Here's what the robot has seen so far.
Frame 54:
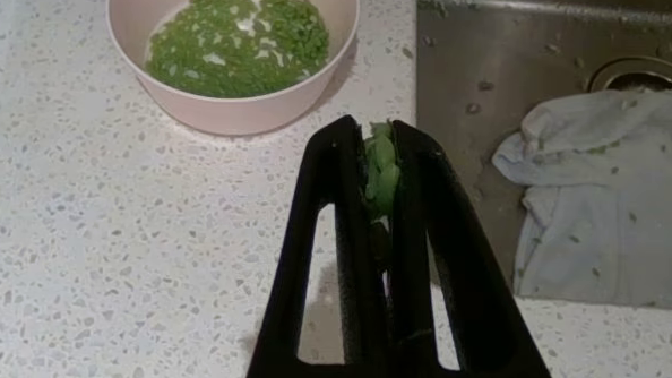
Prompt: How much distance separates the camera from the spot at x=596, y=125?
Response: 23.2 inches

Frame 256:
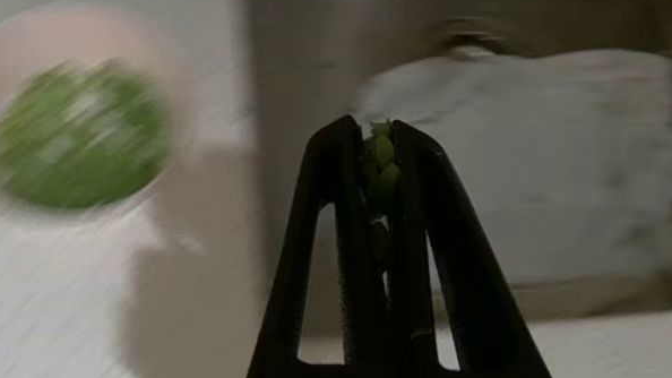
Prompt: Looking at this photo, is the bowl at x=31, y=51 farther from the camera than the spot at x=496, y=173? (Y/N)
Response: N

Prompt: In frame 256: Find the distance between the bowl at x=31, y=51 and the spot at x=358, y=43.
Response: 13.4 inches

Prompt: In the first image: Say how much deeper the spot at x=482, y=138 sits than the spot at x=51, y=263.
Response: 11.3 inches

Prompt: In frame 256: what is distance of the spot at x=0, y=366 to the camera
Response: 13.3 inches

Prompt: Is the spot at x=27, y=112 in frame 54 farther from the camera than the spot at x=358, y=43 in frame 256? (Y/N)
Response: N

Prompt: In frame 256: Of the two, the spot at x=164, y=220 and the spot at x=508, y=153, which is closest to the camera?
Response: the spot at x=164, y=220

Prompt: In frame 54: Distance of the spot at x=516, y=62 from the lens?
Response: 24.8 inches

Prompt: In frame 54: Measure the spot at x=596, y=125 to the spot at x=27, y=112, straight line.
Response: 16.9 inches

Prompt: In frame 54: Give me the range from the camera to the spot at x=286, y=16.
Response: 14.8 inches

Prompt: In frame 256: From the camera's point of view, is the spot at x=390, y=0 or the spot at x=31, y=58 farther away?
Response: the spot at x=390, y=0

